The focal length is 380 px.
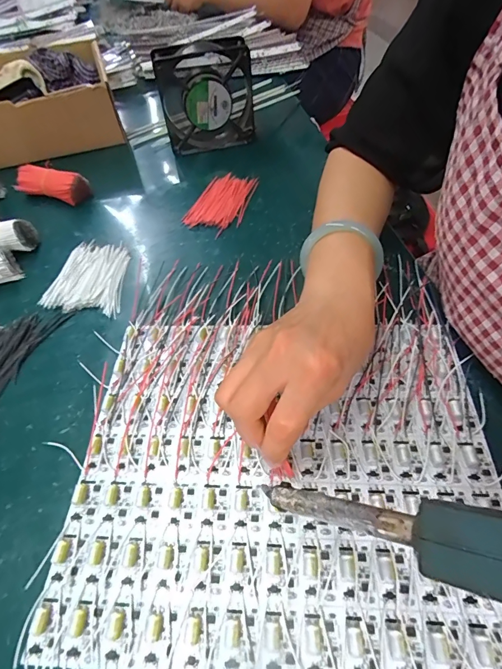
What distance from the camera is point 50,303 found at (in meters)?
0.38

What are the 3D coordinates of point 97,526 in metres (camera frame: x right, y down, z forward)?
(-0.102, 0.128, 0.254)

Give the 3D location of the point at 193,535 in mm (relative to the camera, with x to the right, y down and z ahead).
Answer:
(-37, 131, 248)

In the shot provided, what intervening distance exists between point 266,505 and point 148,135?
56.0 centimetres

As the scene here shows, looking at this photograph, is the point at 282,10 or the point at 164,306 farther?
the point at 282,10

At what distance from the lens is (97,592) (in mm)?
230

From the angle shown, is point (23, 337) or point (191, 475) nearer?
point (191, 475)

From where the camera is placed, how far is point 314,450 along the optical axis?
0.910ft

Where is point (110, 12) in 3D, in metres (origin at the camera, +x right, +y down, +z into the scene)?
(-0.359, -0.824, 0.974)

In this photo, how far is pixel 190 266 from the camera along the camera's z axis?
0.40m

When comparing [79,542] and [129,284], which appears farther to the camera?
[129,284]

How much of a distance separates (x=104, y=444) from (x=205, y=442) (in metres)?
0.08

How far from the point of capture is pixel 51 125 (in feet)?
1.66

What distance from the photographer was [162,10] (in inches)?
37.90

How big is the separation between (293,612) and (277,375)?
13.7cm

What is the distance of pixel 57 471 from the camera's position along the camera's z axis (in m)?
0.28

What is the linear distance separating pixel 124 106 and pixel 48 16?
0.56m

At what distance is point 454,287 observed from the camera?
10.75 inches

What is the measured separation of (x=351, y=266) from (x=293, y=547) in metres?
0.20

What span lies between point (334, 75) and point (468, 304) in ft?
3.38

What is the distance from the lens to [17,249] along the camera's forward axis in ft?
1.38

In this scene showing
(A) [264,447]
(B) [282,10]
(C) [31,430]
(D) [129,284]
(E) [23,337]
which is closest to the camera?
(A) [264,447]

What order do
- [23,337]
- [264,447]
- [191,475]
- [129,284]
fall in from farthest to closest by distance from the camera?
[129,284] → [23,337] → [191,475] → [264,447]
